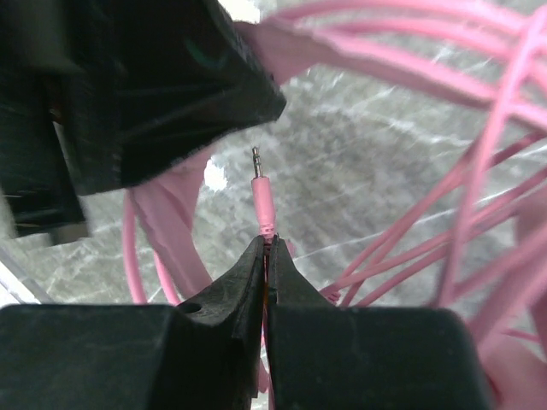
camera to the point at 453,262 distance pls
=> 8.8 centimetres
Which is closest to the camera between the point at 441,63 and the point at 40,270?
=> The point at 441,63
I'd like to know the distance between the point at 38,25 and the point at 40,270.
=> 34.5 centimetres
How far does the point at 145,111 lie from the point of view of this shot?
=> 9.6 centimetres
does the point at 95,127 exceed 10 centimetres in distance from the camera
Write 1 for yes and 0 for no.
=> 0
